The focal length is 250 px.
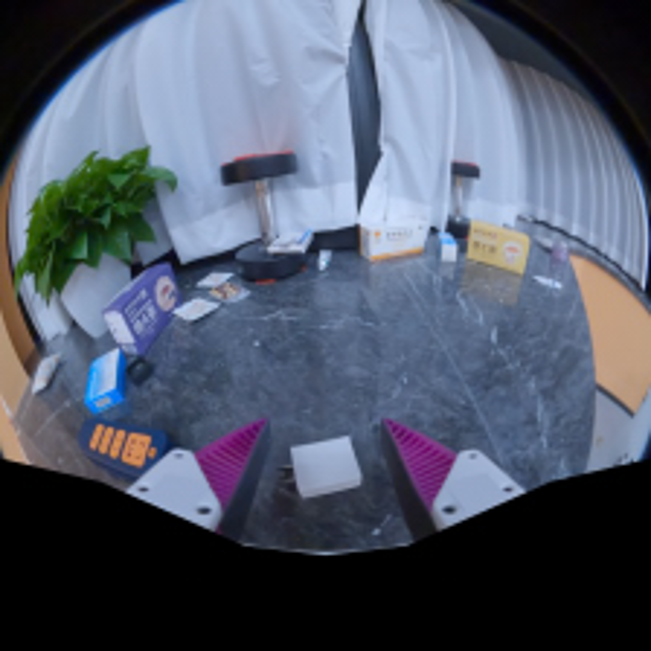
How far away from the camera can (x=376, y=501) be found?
17.3 cm

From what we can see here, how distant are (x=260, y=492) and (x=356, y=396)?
145 millimetres

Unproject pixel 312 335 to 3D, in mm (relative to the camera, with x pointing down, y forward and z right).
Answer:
(16, 366, -19)

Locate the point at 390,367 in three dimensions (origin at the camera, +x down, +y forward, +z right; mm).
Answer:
(53, 304, 80)

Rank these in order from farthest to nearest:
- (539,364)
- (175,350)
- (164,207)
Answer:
1. (164,207)
2. (175,350)
3. (539,364)

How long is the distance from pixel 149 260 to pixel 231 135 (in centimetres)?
42.6

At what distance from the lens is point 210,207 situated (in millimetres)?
522

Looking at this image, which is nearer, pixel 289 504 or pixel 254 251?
pixel 289 504

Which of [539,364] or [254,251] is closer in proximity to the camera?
[539,364]

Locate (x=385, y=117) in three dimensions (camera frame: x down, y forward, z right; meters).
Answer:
(-0.517, 0.460, 0.148)

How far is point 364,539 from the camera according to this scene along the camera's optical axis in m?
0.144

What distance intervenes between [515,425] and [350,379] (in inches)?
8.22

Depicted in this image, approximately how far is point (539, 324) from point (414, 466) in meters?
0.433

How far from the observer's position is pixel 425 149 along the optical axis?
50.1cm

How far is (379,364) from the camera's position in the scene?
12.20 inches

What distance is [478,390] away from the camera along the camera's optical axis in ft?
0.836

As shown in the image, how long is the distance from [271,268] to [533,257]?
0.840 m

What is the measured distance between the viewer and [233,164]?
392 millimetres

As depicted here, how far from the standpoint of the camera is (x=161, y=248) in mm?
593

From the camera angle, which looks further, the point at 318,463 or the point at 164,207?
the point at 164,207

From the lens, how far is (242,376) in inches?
12.11

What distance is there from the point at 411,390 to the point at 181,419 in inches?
10.67

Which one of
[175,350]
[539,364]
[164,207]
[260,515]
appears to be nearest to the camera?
[260,515]
